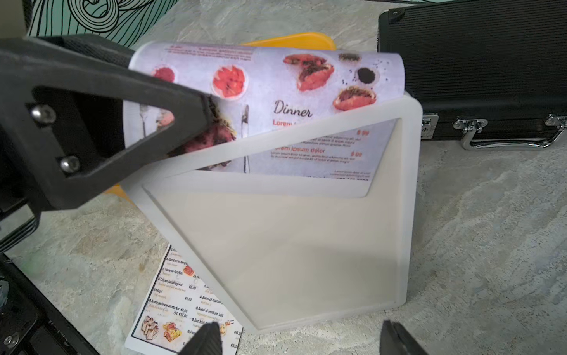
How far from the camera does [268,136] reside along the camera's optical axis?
0.134 meters

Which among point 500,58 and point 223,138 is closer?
point 223,138

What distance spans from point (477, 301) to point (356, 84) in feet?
0.837

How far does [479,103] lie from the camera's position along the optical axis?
0.975ft

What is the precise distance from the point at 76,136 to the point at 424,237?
31.8 cm

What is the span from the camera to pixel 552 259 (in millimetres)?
255

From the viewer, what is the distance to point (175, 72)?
0.128 meters

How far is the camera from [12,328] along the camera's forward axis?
337mm

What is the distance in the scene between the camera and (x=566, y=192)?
283 mm

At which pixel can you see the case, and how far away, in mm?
(520,59), 313 mm

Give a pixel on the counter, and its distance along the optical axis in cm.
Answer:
[520,281], 25.2 cm

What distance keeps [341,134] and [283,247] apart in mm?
90

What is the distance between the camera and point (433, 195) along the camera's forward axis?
0.315 m

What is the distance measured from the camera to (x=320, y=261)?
20.1 cm

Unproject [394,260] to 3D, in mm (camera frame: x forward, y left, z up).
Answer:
(207, -90, -63)

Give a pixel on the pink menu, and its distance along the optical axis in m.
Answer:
(278,79), 0.133 m

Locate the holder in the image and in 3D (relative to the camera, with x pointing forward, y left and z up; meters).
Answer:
(298,260), at (0.198, -0.011, -0.059)

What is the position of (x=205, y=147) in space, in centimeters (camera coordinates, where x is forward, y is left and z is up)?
(13.6, 3.9, 1.4)

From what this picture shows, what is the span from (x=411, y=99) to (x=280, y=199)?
86 mm

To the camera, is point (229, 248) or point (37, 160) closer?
point (37, 160)

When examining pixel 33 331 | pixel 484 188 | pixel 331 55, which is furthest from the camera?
pixel 33 331
